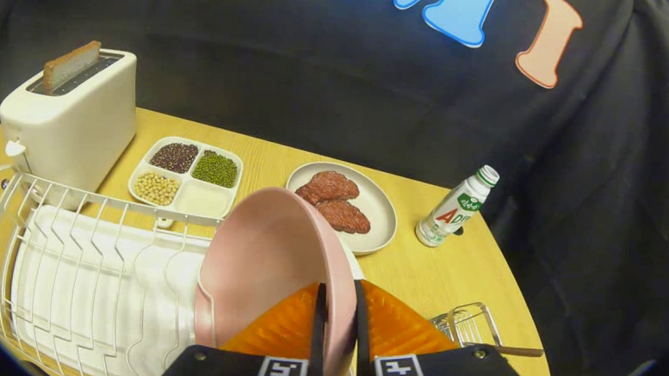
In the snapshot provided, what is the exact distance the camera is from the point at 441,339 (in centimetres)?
7.7

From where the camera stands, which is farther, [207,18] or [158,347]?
[207,18]

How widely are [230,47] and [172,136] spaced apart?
0.725ft

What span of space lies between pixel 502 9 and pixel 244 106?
1.997ft

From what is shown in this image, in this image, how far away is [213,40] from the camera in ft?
1.369

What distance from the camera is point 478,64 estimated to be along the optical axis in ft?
1.640

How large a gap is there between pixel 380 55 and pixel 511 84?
13.39 inches

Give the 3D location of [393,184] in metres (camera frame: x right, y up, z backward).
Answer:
(0.138, 0.009, -0.655)

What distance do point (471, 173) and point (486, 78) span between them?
12.50 inches

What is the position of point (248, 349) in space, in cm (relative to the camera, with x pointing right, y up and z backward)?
(-2.8, -6.1, -7.5)

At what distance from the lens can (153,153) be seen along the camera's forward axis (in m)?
0.392

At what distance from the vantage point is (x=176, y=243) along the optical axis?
0.305m

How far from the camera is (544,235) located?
0.709 meters

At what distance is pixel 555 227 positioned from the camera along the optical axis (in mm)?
679

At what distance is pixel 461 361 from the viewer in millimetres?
59

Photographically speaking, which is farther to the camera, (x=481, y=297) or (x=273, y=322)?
(x=481, y=297)

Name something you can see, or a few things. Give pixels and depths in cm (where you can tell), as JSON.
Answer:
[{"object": "spoon handle", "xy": [518, 350]}, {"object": "white wire dish rack", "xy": [76, 257]}, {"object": "wooden table", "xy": [447, 274], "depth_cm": 46.8}, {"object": "basket", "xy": [472, 323], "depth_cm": 38.7}, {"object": "pink plate", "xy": [264, 261]}]

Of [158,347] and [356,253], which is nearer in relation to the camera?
[158,347]
